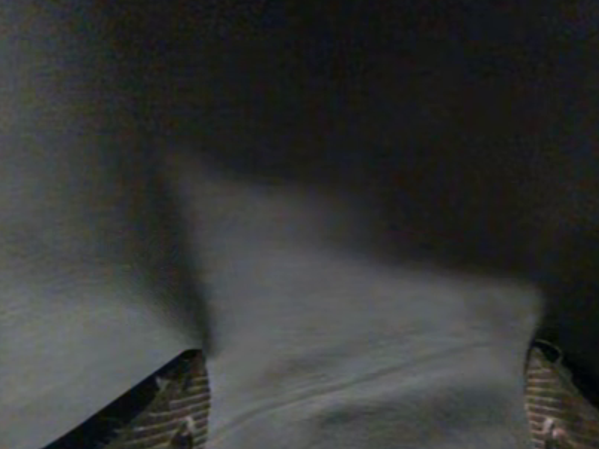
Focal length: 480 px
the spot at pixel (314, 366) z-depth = 107 mm
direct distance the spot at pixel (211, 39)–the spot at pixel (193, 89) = 9 mm
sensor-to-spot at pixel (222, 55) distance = 76 mm
